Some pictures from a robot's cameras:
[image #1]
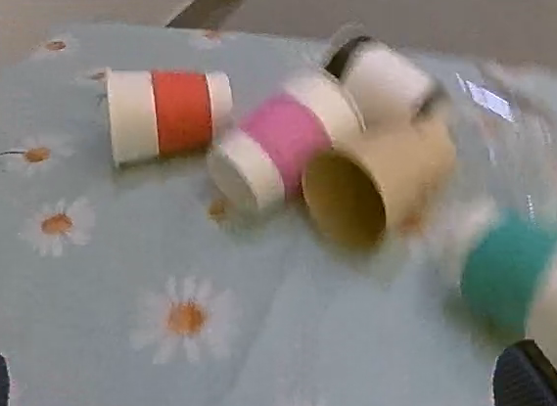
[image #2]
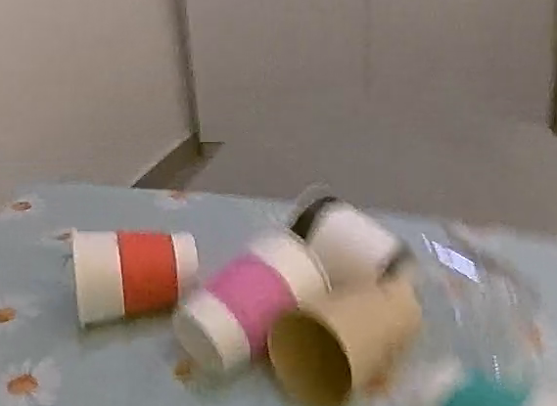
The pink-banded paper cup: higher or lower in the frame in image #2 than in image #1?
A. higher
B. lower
B. lower
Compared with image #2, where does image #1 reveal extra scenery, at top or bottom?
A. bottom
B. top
A. bottom
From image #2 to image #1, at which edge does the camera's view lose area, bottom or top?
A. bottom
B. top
B. top
